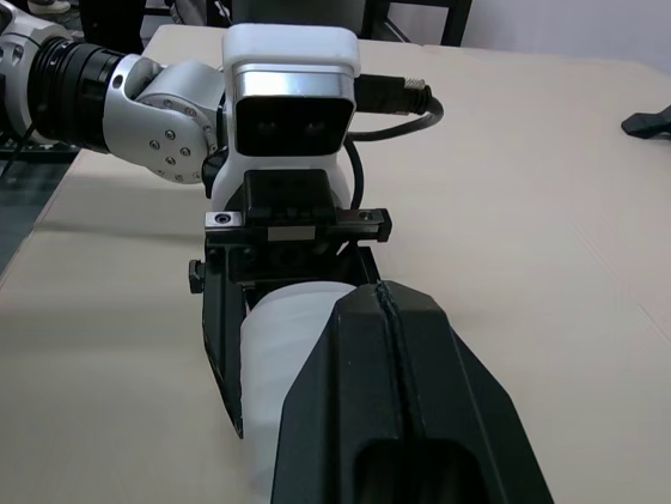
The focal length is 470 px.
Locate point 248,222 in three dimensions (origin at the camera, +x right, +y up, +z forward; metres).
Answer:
(-0.031, 0.011, 0.167)

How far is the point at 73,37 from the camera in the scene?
27.6cm

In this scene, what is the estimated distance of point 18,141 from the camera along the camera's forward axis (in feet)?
0.90

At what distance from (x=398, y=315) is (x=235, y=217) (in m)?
0.11

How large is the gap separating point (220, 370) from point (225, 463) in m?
0.07

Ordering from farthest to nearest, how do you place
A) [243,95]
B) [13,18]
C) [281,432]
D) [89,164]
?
[89,164] → [13,18] → [243,95] → [281,432]

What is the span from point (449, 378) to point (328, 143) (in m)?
0.13

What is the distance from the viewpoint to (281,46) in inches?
6.15

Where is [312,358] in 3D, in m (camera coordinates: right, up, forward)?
(-0.003, -0.016, 0.071)

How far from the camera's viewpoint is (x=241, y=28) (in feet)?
0.52

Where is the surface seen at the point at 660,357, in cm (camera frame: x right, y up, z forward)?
(18.5, -6.0, 26.2)

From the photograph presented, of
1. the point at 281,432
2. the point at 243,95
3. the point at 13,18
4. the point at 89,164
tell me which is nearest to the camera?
the point at 281,432

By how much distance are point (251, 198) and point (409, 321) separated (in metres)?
0.11

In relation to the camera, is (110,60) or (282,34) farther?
(110,60)

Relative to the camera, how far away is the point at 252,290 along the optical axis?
0.588ft

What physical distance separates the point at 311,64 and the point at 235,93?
2.8cm

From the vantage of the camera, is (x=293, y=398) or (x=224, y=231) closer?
(x=293, y=398)

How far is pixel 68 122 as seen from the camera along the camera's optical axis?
10.40 inches

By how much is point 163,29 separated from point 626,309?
0.67 m

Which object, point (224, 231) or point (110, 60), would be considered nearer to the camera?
point (224, 231)

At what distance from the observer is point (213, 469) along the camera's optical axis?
0.20 metres

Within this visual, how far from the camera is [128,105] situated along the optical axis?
25.6 cm

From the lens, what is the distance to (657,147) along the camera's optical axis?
1.661 feet
